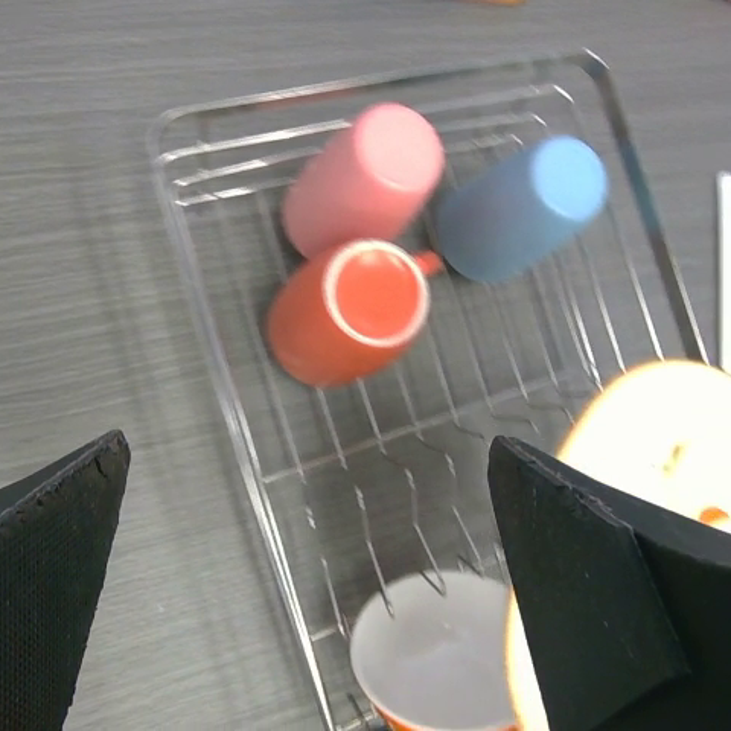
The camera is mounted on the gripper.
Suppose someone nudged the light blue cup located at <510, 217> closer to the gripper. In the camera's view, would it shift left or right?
left
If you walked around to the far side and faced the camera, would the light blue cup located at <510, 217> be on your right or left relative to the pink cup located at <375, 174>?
left
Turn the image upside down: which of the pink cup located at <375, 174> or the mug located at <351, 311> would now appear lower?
the pink cup
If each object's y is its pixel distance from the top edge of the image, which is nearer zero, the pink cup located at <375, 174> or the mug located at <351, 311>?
the pink cup
